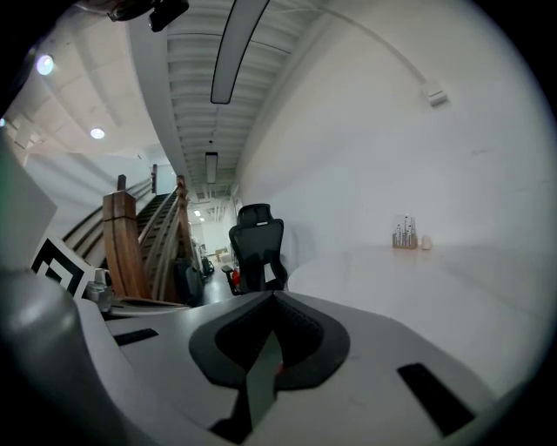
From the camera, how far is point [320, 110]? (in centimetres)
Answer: Point [320, 110] has a depth from the camera of 70.3 centimetres.
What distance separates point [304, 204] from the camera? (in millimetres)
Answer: From the lens, point [304, 204] is about 1052 millimetres away.
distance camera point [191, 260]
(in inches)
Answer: Point [191, 260] lies at roughly 78.3 inches from the camera.
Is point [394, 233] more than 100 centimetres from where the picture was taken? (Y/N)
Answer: N
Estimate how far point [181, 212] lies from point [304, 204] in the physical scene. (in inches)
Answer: Going straight from point [304, 204] to point [181, 212] covers 99.0 inches.
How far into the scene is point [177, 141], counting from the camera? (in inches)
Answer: Seen from the camera, point [177, 141] lies at a depth of 58.0 inches.
